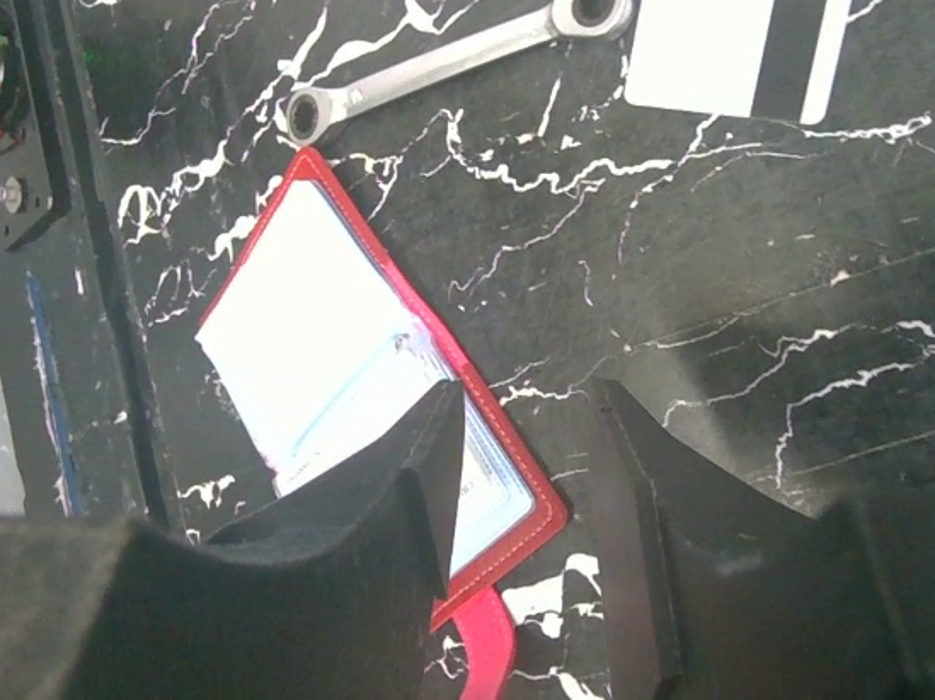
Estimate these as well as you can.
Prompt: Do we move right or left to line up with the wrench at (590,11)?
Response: Right, that's it.

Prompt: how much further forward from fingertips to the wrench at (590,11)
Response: Roughly 11.1 centimeters ahead of the tips.

